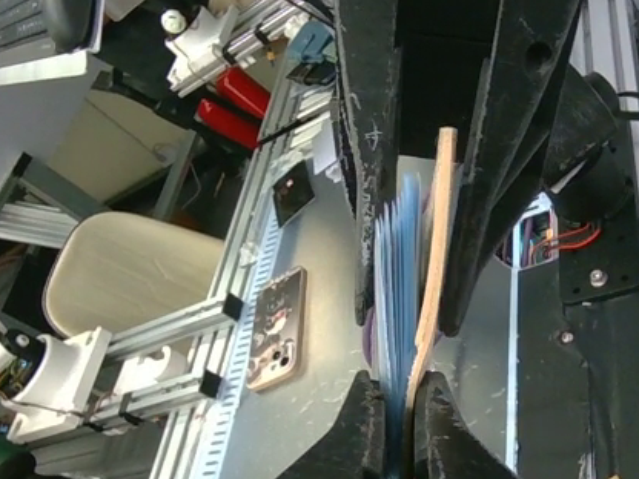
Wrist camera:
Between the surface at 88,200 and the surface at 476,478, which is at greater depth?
surface at 88,200
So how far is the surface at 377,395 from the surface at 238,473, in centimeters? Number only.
59.8
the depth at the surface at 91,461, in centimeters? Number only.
104.0
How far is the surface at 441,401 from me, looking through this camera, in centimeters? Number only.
11.4
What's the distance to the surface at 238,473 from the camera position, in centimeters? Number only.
67.3
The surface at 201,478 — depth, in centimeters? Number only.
70.5
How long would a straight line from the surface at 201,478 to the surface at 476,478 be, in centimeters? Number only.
67.8
